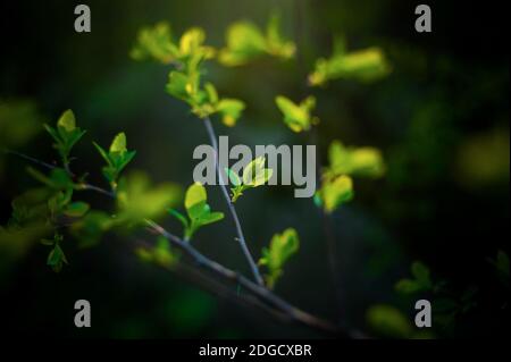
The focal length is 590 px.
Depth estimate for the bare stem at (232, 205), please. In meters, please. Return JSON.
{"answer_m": 0.199}

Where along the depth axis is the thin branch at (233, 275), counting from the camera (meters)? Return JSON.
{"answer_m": 0.182}

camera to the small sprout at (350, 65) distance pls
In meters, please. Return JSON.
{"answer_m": 0.207}

